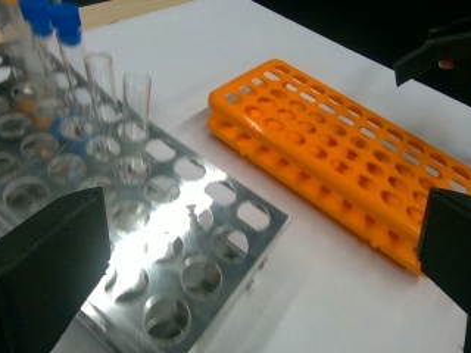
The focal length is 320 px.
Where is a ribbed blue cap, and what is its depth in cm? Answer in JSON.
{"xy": [64, 16], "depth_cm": 17.4}
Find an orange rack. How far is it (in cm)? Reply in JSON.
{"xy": [356, 165], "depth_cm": 26.7}
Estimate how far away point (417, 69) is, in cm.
31.0
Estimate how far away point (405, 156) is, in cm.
29.7
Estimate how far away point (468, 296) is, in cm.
7.0
